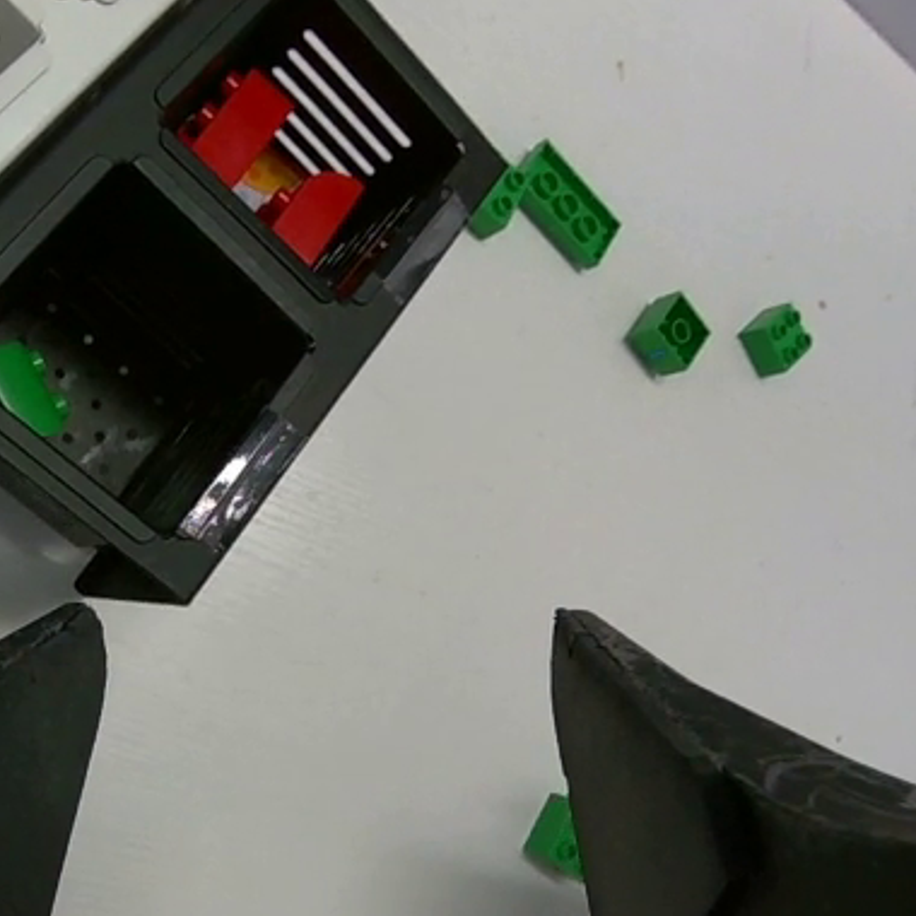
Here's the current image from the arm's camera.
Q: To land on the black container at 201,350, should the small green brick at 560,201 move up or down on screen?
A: down
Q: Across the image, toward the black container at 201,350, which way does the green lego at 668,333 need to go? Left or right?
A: left
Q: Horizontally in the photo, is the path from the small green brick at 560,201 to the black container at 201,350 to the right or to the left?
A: left
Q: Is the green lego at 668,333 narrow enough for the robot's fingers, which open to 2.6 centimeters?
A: No
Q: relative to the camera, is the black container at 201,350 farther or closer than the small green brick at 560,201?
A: closer
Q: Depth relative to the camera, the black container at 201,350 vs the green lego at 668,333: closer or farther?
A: closer
